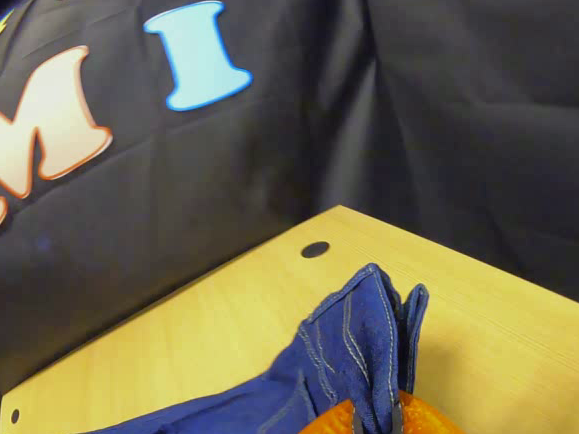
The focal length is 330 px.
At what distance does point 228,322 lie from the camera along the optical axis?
1.521 feet

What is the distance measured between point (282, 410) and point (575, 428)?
0.276 m

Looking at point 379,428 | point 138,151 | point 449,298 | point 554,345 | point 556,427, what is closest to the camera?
point 379,428

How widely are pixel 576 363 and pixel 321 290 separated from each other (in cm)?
35.6

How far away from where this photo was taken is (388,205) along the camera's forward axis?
0.885 m

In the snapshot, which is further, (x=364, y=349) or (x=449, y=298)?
(x=449, y=298)

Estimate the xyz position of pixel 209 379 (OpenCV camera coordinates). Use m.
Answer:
(-0.116, 0.225, 0.356)

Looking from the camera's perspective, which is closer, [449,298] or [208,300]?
[449,298]

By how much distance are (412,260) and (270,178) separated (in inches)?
14.62

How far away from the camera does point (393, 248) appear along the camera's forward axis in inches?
19.93

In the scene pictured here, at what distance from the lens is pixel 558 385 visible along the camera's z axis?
0.172 m

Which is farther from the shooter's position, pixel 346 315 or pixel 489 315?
pixel 489 315

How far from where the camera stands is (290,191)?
725mm

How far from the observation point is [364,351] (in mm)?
160

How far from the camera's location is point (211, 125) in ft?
1.953

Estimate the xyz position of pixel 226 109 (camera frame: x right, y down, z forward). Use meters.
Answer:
(-0.134, -0.239, 0.598)

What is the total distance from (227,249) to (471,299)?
0.498 metres

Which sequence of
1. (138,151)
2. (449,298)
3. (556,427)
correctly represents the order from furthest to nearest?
(138,151) → (449,298) → (556,427)

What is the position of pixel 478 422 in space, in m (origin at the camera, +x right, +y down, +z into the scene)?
(0.149, 0.196, 0.182)

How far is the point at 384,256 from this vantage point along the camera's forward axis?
1.617 ft

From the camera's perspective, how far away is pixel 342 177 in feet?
2.630

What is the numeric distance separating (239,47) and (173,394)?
0.674m

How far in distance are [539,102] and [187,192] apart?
0.692 meters
